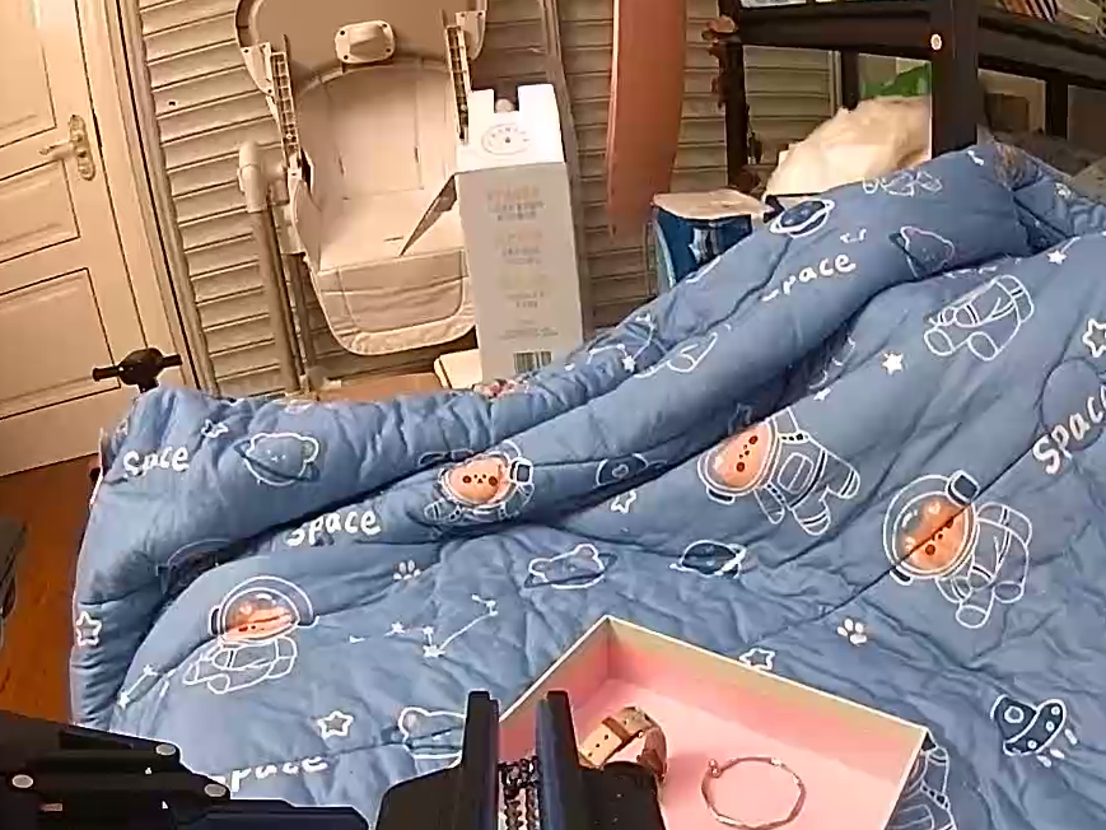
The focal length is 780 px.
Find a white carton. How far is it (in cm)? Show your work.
Pixel: (516, 220)
Edges: (465, 237), (573, 224)
Apparent span = √((573 − 465)² + (237 − 224)²) = 109 px
True span ≈ 11.2 cm
Depth = focal length × true span ÷ apparent span = 780 × 11.2 ÷ 109 = 80.1 cm
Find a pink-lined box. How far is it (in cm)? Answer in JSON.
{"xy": [714, 703], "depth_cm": 43.1}
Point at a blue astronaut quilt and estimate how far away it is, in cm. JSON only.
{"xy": [1025, 467], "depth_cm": 41.1}
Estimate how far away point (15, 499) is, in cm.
206.7
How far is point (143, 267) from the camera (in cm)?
202.9
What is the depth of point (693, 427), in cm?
56.5
